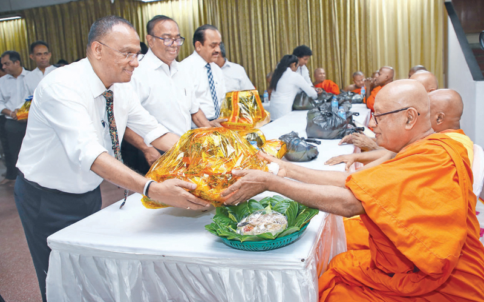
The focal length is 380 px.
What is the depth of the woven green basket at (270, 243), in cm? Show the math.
Opposite edges: (220, 237), (308, 223)
True size ≈ 25.8 cm
Apparent size = √((308 - 220)² + (237 - 223)²) = 89 px
Distance from the camera = focal length · true size / apparent size = 380 · 25.8 / 89 = 110.2 cm
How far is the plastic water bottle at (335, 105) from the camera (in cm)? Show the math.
Opposite edges: (334, 95), (335, 112)
True size ≈ 17.6 cm
Apparent size = √((335 - 334)² + (112 - 95)²) = 17 px
Distance from the camera = focal length · true size / apparent size = 380 · 17.6 / 17 = 393.4 cm
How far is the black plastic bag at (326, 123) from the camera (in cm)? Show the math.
Opposite edges: (306, 123), (347, 123)
True size ≈ 28.7 cm
Apparent size = 347 - 306 = 41 px
Distance from the camera = focal length · true size / apparent size = 380 · 28.7 / 41 = 266.0 cm
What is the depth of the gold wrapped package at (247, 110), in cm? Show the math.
Opposite edges: (219, 116), (270, 115)
True size ≈ 33.3 cm
Apparent size = √((270 - 219)² + (116 - 115)²) = 51 px
Distance from the camera = focal length · true size / apparent size = 380 · 33.3 / 51 = 248.1 cm
